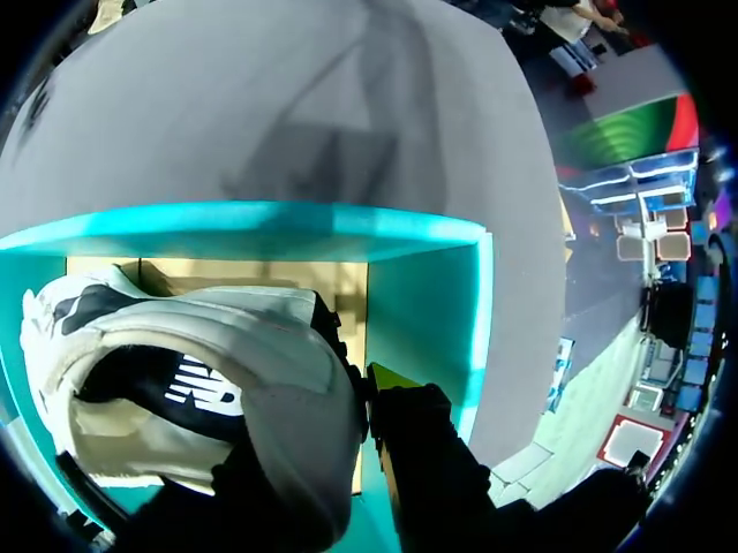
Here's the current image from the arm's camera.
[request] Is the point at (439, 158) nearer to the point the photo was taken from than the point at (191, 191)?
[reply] no
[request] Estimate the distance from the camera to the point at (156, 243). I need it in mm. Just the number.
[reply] 85
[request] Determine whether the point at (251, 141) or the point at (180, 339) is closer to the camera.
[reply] point at (180, 339)
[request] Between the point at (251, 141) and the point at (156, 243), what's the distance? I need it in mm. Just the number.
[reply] 149
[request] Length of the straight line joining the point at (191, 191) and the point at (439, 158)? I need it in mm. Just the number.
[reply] 253
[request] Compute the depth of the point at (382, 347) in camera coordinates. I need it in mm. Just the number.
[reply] 176
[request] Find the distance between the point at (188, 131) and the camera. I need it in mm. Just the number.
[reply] 166
